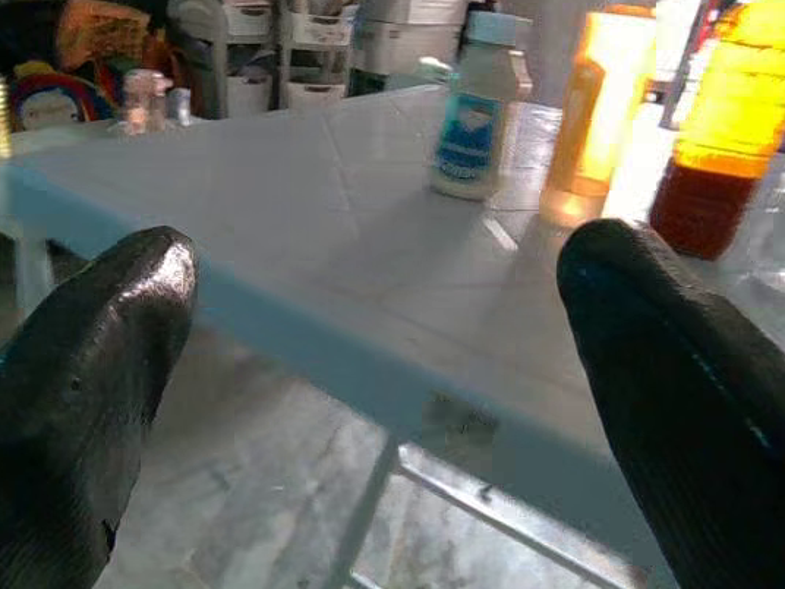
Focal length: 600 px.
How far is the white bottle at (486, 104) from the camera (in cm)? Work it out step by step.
Physical size ~ 13.1 cm
Edges: (463, 197), (509, 16)
Size in the image = sqrt((509 - 463)**2 + (197 - 16)**2) = 187 px
Depth = focal length * physical size / size in the image = 600 * 13.1 / 187 = 42.0 cm
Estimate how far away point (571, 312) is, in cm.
9.7
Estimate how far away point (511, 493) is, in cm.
23.3
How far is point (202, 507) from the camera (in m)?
1.028
